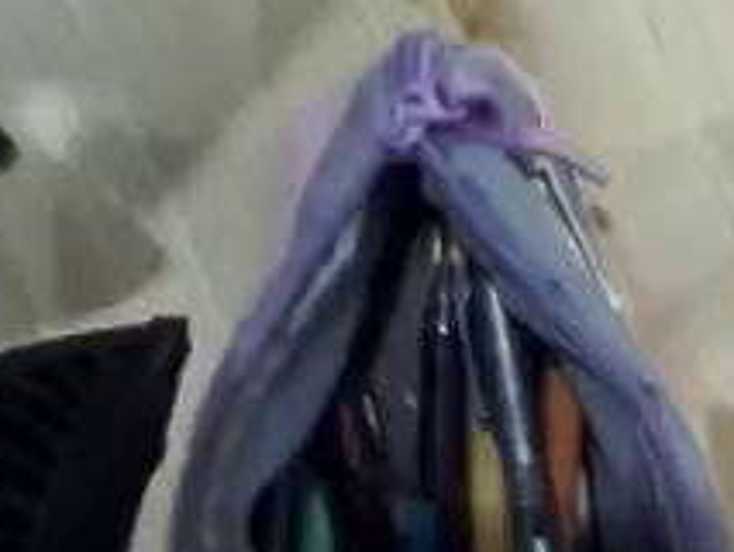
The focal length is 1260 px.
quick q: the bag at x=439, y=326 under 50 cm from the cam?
yes

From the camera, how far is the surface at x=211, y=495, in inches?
about 9.7 in

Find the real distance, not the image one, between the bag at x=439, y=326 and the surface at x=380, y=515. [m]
about 0.045 m

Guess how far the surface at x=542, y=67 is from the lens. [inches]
about 13.5 in

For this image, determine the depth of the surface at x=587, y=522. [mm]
about 287 mm

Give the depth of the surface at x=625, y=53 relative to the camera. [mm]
about 342 mm

